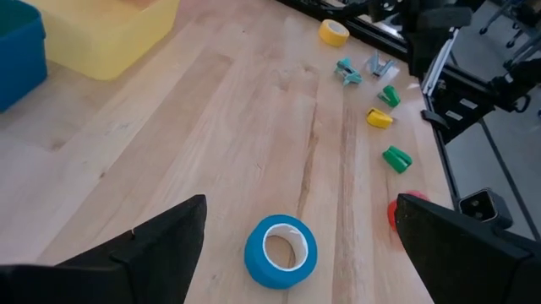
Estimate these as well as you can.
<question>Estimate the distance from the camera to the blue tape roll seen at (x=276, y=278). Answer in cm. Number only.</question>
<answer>22.0</answer>
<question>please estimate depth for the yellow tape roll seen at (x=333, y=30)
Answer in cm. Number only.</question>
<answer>55.1</answer>
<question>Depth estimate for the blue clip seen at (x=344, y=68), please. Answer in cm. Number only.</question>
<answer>49.2</answer>
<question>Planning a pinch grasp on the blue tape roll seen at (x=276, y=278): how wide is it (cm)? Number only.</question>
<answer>6.5</answer>
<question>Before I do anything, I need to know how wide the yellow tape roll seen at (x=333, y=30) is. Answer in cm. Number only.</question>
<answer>5.7</answer>
